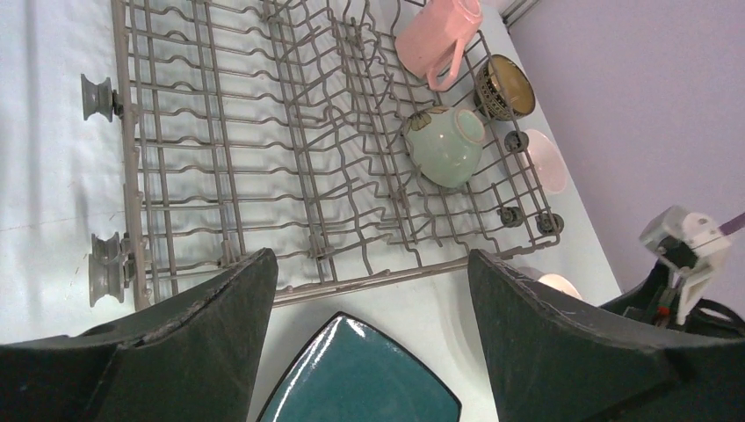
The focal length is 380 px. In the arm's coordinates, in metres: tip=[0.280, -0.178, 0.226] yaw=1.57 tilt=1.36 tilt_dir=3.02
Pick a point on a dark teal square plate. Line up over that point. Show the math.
Dark teal square plate: at (360, 377)
Spot straight below the gripper: (237, 328)
Error right in the image ≈ 0.111 m
Error up in the image ≈ -0.037 m
Image right, in the arm's axes = (cos(yaw), sin(yaw)) = (cos(1.57), sin(1.57)) = (0.001, 1.000)
Image up, in the arm's axes = (-sin(yaw), cos(yaw)) = (-1.000, 0.001)
Move = error right * image right + error up * image up = 0.111 * (0.001, 1.000) + (-0.037) * (-1.000, 0.001) = (0.037, 0.111) m
Target = tip + move = (0.280, -0.178) + (0.037, 0.111) = (0.317, -0.067) m
Length of the move = sqrt(0.037^2 + 0.111^2) = 0.117 m
Lined up before the move (within 0.02 m)? 0.117 >= 0.02, so no
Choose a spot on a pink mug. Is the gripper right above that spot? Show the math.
Pink mug: at (434, 36)
Spot straight below the gripper: (237, 328)
Error right in the image ≈ 0.183 m
Error up in the image ≈ 0.385 m
Image right, in the arm's axes = (cos(yaw), sin(yaw)) = (cos(1.57), sin(1.57)) = (0.001, 1.000)
Image up, in the arm's axes = (-sin(yaw), cos(yaw)) = (-1.000, 0.001)
Move = error right * image right + error up * image up = 0.183 * (0.001, 1.000) + 0.385 * (-1.000, 0.001) = (-0.385, 0.183) m
Target = tip + move = (0.280, -0.178) + (-0.385, 0.183) = (-0.105, 0.005) m
Length of the move = sqrt((-0.385)^2 + 0.183^2) = 0.426 m
Lined up (within 0.02 m)? 0.426 >= 0.02, so no
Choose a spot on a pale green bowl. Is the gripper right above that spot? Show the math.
Pale green bowl: at (444, 146)
Spot straight below the gripper: (237, 328)
Error right in the image ≈ 0.210 m
Error up in the image ≈ 0.233 m
Image right, in the arm's axes = (cos(yaw), sin(yaw)) = (cos(1.57), sin(1.57)) = (0.001, 1.000)
Image up, in the arm's axes = (-sin(yaw), cos(yaw)) = (-1.000, 0.001)
Move = error right * image right + error up * image up = 0.210 * (0.001, 1.000) + 0.233 * (-1.000, 0.001) = (-0.233, 0.210) m
Target = tip + move = (0.280, -0.178) + (-0.233, 0.210) = (0.047, 0.032) m
Length of the move = sqrt((-0.233)^2 + 0.210^2) = 0.314 m
Lined up (within 0.02 m)? 0.314 >= 0.02, so no
